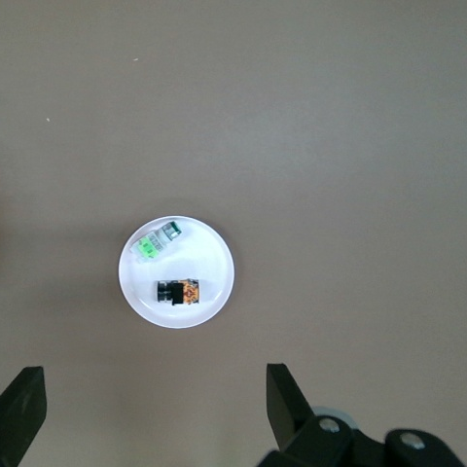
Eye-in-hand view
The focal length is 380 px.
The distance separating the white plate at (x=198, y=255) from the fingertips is 44.8 cm.
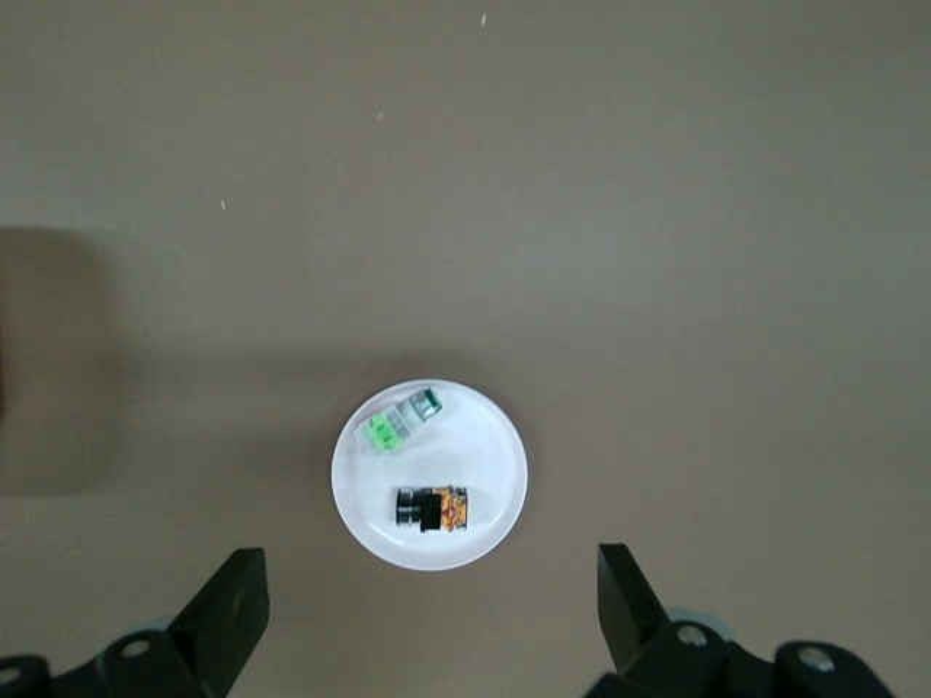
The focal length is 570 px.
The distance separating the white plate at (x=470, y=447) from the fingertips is 37.6 cm.
